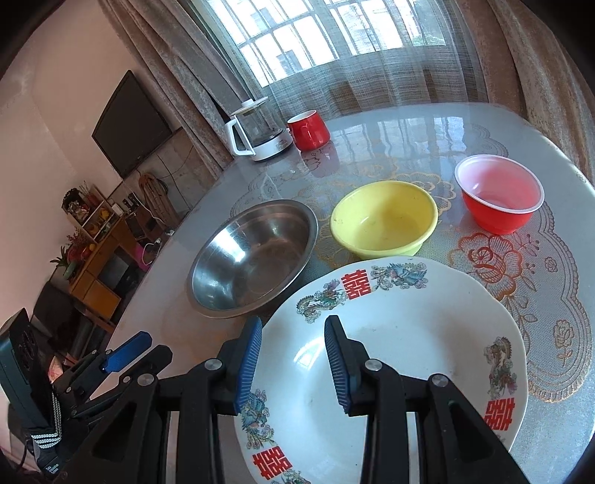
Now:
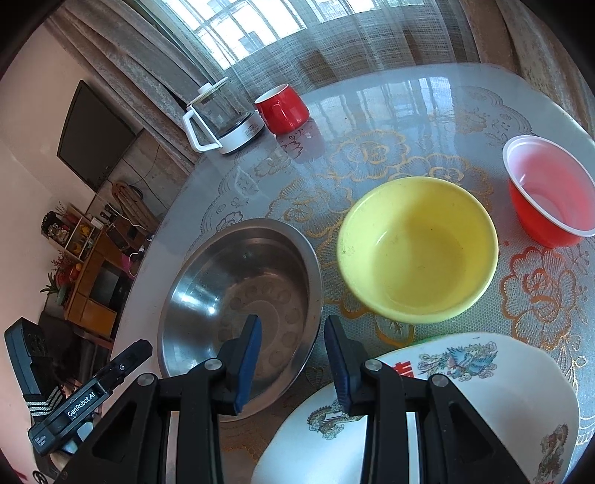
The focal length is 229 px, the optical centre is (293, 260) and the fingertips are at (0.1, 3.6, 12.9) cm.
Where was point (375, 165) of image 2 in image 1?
[372, 178]
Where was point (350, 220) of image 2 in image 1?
[342, 203]
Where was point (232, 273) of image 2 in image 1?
[254, 239]
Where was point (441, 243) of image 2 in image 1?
[406, 226]
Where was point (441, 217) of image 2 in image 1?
[406, 208]
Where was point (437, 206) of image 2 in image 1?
[404, 200]
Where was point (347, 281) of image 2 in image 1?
[336, 237]
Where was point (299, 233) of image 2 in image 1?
[310, 210]
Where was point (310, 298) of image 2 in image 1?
[306, 247]
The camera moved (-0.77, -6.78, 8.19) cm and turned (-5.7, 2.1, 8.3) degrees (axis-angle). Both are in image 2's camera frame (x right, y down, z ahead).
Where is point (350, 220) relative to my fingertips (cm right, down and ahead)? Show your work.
Match in image 1: (342, 203)
Lens distortion: small
Corrected for the turn = (342, 203) rotated by (5.7, -2.1, -8.3) degrees = (324, 173)
Shift in y = 173 - 220 = -47 px
Pixels from centre = 173 - 260 = -87 px
Depth = (focal length · move down - pixels from centre · move ahead) / shift = (229 · (-6.78) - (-87) · 8.19) / (-47) = (-1552.62 - (-712.53)) / (-47) = -840.09 / (-47) = 17.9 cm
Right of the camera ≈ 4.6 cm
Down from the camera ≈ -3.2 cm
Offset = (right, down, depth) - fingertips = (4.6, -3.2, 17.9) - (0.1, 3.6, 12.9) = (4.5, -6.8, 5.0) cm
Between the fingers? no
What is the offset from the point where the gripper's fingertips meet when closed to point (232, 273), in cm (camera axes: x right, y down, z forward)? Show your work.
Match in image 1: (254, 239)
Lens distortion: small
Corrected for the turn = (254, 239) rotated by (5.7, -2.1, -8.3) degrees = (240, 222)
Shift in y = 222 - 273 = -51 px
Pixels from centre = 222 - 260 = -38 px
Depth = (focal length · move down - pixels from centre · move ahead) / shift = (229 · (-6.78) - (-38) · 8.19) / (-51) = (-1552.62 - (-311.22)) / (-51) = -1241.4 / (-51) = 24.3 cm
Right of the camera ≈ -6.6 cm
Down from the camera ≈ 1.5 cm
Offset = (right, down, depth) - fingertips = (-6.6, 1.5, 24.3) - (0.1, 3.6, 12.9) = (-6.7, -2.1, 11.4) cm
Between the fingers? no
